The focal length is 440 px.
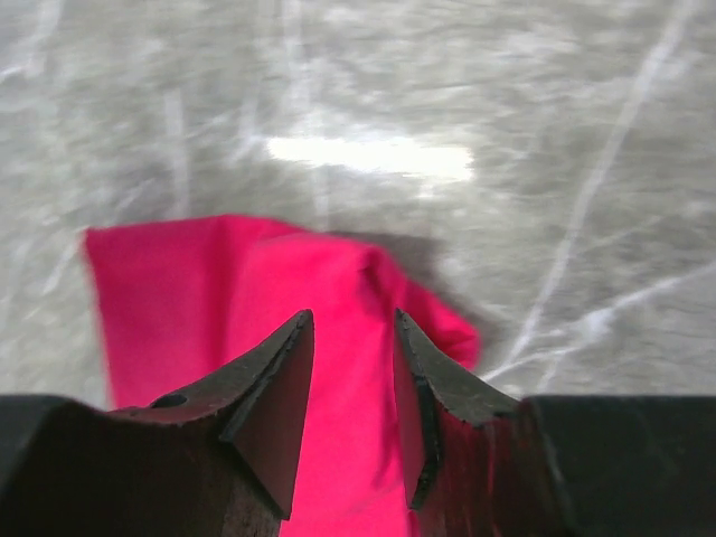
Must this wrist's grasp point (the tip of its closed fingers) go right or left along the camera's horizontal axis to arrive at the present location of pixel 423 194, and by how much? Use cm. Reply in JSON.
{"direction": "right", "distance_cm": 3.6}

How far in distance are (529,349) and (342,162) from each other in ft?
0.47

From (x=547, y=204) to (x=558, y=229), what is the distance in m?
0.01

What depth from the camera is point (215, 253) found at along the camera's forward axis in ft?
0.90

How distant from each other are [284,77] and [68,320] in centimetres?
29.3

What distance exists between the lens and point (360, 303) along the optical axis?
234 mm

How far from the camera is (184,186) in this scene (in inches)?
11.83

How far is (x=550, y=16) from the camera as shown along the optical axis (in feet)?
0.65

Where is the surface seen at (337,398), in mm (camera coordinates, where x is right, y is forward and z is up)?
(-17, 252, -76)

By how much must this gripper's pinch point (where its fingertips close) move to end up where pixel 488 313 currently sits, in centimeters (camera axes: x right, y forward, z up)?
(7.0, 8.6, -0.7)

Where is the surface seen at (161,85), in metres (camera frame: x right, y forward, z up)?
(-0.137, 0.292, 0.121)

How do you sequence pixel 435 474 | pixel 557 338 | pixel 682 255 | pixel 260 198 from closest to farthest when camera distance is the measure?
pixel 435 474 → pixel 682 255 → pixel 557 338 → pixel 260 198

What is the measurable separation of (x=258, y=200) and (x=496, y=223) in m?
0.15

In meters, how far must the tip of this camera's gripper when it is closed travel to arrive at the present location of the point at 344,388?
0.11

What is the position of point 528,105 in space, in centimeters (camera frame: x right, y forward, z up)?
(7.7, 20.8, 7.6)

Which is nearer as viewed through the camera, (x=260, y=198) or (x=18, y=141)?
(x=260, y=198)

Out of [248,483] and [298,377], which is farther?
[298,377]

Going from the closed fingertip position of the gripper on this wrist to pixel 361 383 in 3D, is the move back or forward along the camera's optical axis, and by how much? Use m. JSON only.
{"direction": "forward", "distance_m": 0.093}

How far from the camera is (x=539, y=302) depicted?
0.735 feet

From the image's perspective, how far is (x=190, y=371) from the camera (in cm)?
29.2

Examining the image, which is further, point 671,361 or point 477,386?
point 671,361

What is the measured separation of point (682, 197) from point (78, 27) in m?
0.39

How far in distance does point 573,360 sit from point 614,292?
40 millimetres

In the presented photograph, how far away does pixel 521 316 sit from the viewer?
0.23 m

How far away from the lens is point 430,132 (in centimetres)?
22.9

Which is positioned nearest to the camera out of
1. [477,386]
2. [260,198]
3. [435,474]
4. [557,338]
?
[435,474]

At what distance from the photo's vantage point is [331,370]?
0.25 metres
